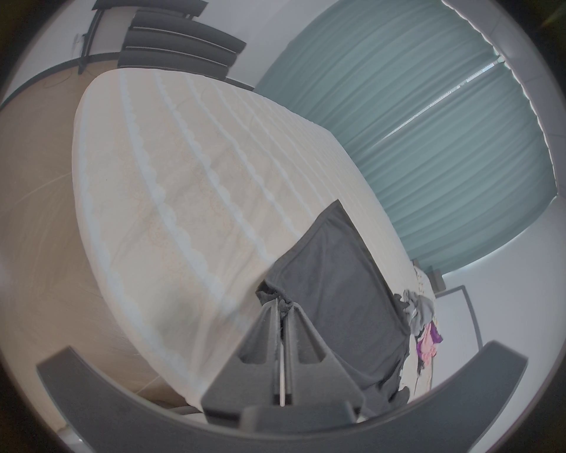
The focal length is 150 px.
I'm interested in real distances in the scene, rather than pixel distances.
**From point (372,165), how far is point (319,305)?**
163.1 cm

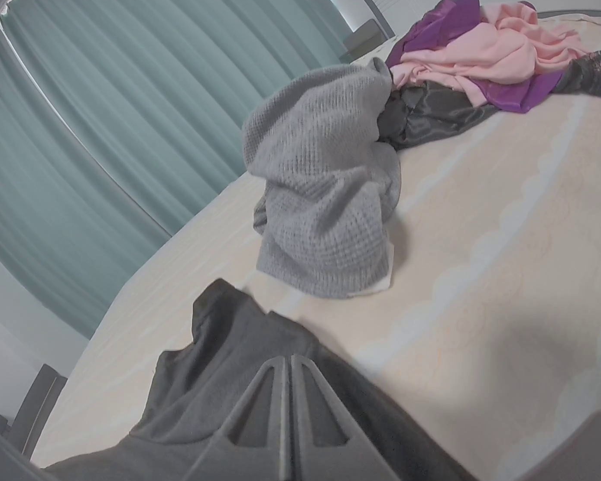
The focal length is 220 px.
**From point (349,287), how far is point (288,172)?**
7.3 cm

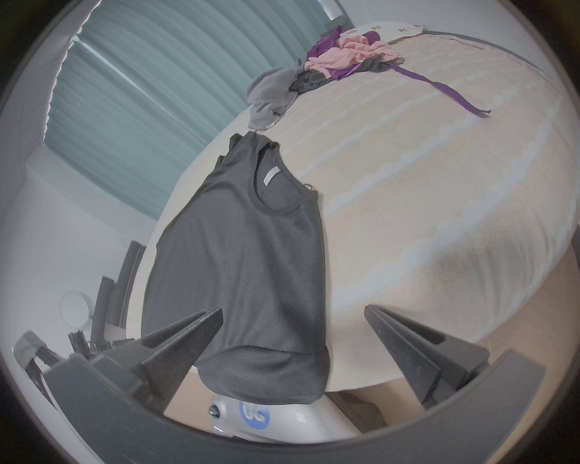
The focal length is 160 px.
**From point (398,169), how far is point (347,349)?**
15.2 cm

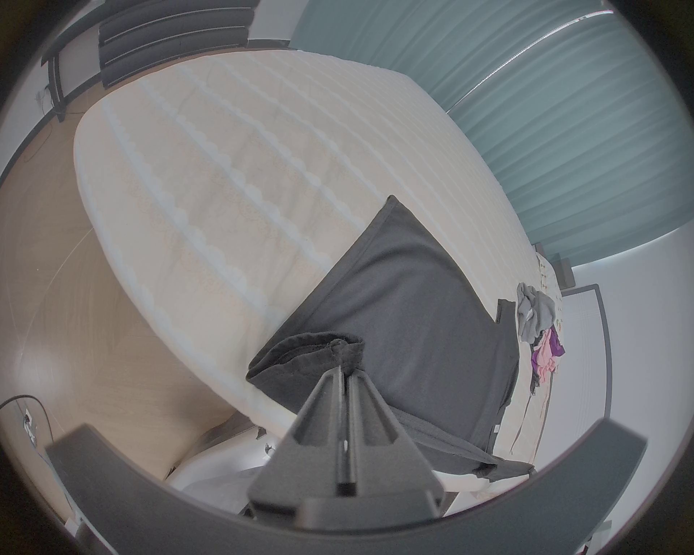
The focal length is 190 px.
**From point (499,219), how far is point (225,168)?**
91.0 cm

